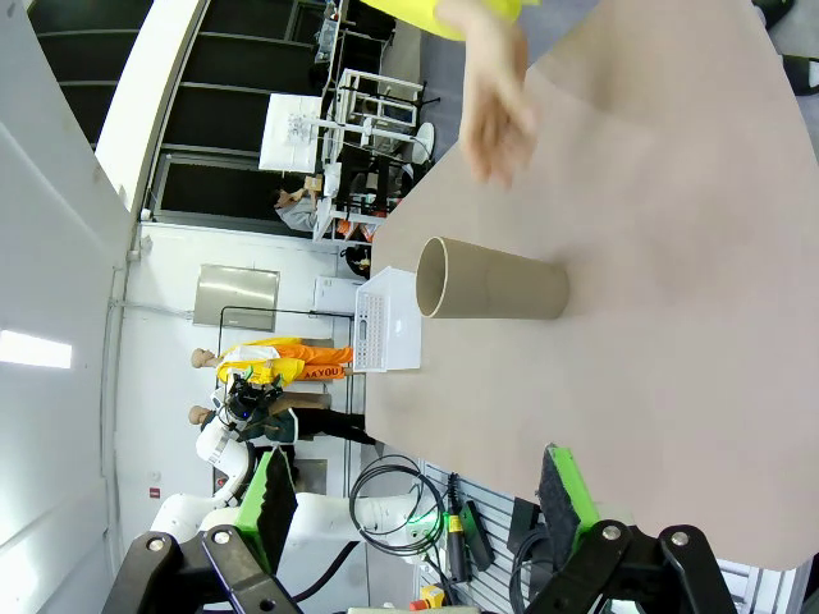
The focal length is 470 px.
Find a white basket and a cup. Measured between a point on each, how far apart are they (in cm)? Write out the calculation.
White basket: pixel (388, 316), depth ≈ 107.5 cm
Cup: pixel (465, 280), depth ≈ 45.2 cm
Difference in the image plane ≈ 10.9 cm
Depth difference = 107.5 - 45.2 = 62.3 cm
Total distance = √(difference in the image plane² + depth difference²) = √(10.9² + 62.3²) = 63.2 cm
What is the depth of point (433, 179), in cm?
93.0
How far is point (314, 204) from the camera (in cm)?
400.4
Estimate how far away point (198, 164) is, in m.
4.32
